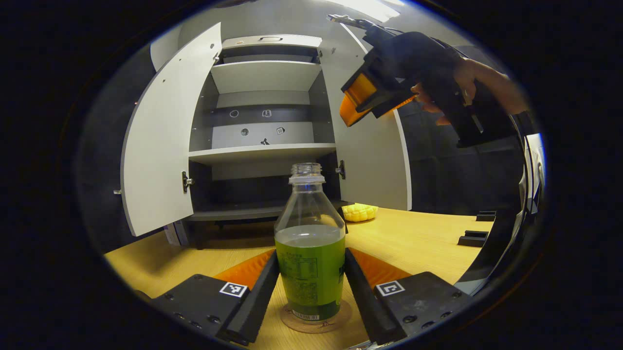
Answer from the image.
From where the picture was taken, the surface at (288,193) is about 712 millimeters away.
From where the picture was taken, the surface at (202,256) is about 315 millimeters away.
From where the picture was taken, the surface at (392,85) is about 139 millimeters away.
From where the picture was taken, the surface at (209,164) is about 531 millimeters away.
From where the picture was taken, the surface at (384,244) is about 351 millimeters away.
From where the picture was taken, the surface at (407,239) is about 346 millimeters away.
